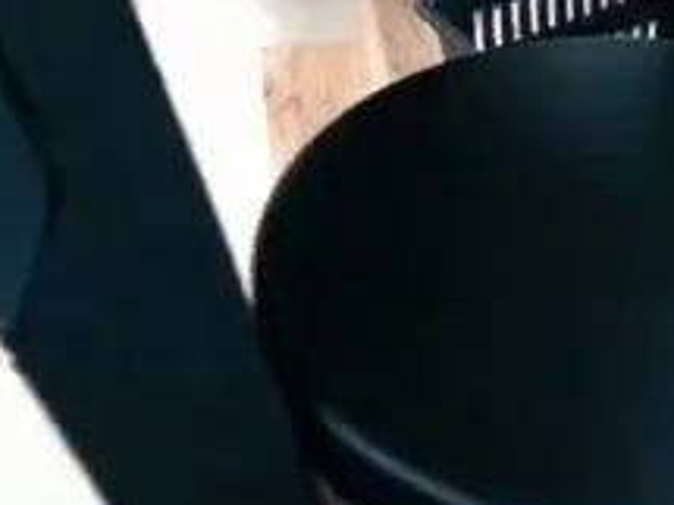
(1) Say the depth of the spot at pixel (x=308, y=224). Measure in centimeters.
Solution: 6.5 centimeters
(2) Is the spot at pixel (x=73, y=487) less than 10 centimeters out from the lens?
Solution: no
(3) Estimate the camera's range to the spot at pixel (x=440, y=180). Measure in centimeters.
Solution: 6.6 centimeters
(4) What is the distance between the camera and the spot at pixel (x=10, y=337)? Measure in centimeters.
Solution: 5.1 centimeters
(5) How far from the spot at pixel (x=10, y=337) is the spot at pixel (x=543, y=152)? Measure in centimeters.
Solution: 3.4 centimeters
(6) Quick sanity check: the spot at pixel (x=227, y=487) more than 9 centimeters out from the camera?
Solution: no
